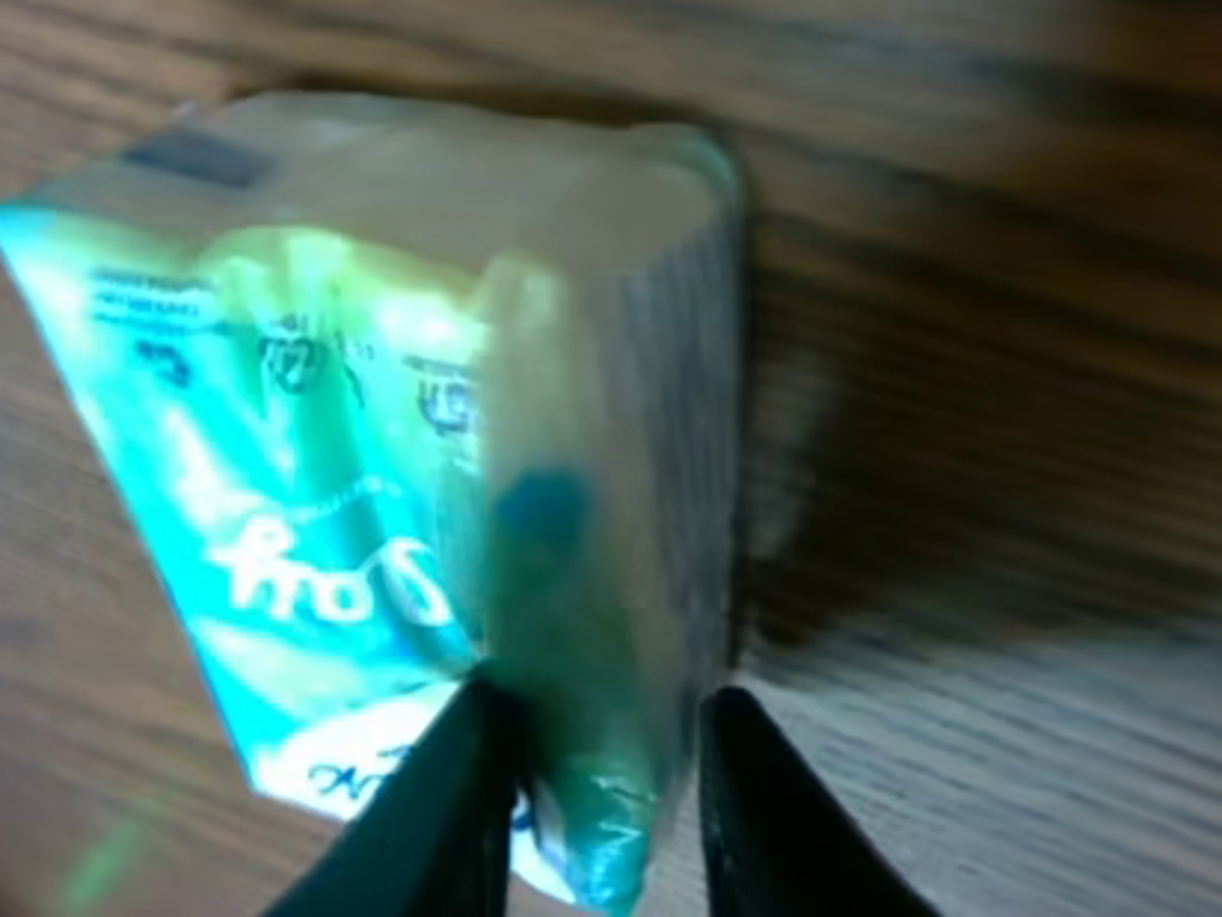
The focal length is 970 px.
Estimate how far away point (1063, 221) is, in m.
0.065
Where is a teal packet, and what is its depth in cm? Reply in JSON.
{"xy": [384, 298], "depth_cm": 6.0}
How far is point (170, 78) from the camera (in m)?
0.091
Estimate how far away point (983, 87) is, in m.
0.063
